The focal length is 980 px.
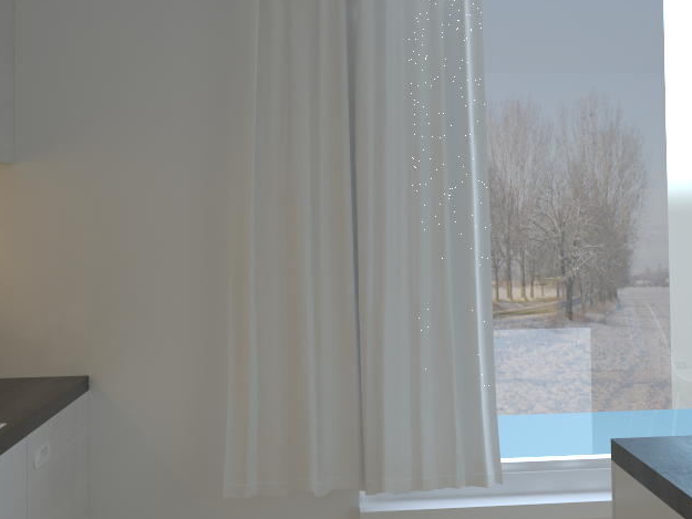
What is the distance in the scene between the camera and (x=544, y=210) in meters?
2.98

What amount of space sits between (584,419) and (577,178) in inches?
29.3

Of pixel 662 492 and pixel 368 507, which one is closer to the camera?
pixel 662 492

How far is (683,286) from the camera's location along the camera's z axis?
9.85 ft

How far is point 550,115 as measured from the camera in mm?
2967

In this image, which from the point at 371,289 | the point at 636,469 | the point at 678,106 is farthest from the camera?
the point at 678,106

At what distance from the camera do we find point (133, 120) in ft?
9.31

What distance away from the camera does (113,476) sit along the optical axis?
9.43ft

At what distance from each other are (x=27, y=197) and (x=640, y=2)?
1.92m

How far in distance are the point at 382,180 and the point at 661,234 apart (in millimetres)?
921

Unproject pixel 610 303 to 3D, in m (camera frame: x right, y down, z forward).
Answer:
(0.82, 0.14, 2.99)

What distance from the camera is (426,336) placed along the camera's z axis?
9.11 feet

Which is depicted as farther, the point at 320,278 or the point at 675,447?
the point at 320,278

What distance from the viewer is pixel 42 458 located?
7.92 ft

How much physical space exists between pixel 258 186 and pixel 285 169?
0.29 ft

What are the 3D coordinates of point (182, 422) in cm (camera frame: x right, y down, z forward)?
(-46, 46, 287)

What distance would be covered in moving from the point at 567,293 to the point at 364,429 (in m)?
0.76

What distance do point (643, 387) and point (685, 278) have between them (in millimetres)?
365

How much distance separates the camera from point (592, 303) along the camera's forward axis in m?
2.99

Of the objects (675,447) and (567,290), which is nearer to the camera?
(675,447)

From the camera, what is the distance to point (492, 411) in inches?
112

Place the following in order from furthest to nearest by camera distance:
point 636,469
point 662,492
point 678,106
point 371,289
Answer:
point 678,106
point 371,289
point 636,469
point 662,492

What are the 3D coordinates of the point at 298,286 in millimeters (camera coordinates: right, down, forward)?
(-131, 73, 2771)
